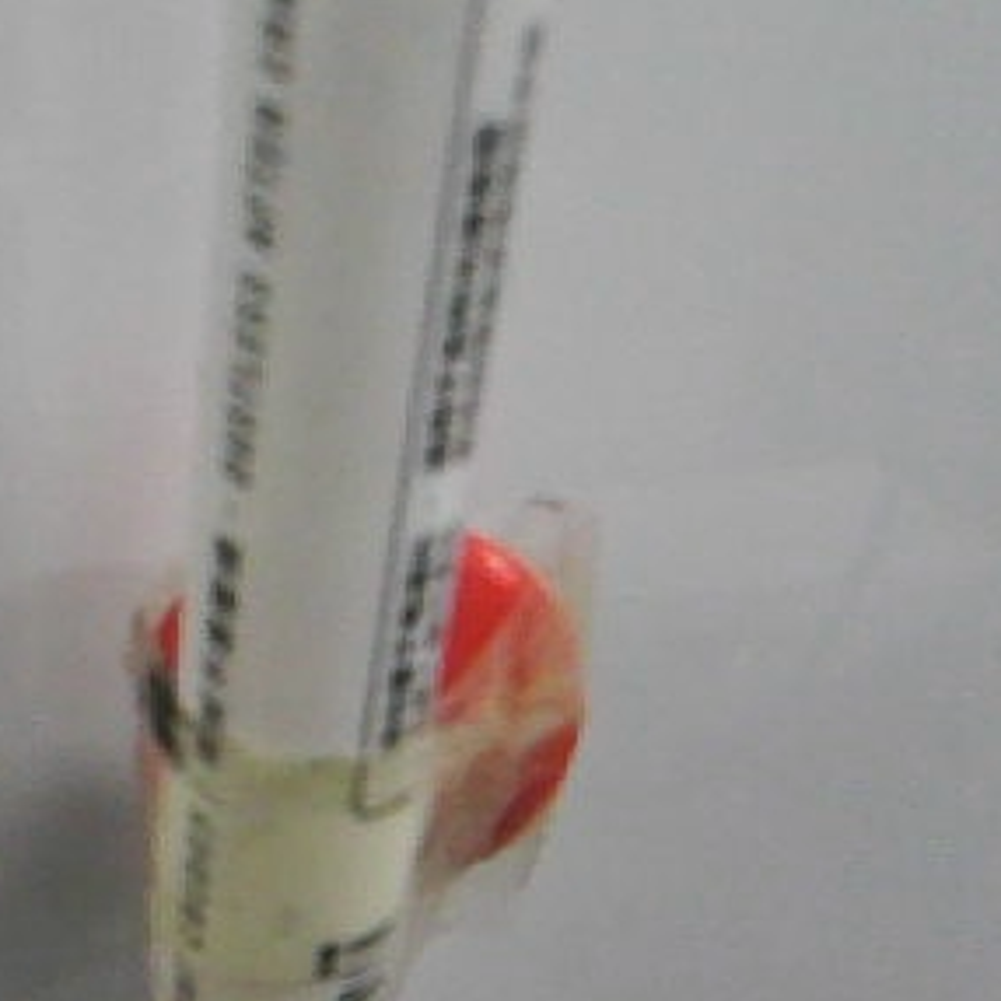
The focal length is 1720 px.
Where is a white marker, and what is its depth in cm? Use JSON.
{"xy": [390, 5], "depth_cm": 7.2}
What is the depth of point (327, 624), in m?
0.085
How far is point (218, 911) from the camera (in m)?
0.095
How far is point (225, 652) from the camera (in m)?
0.088
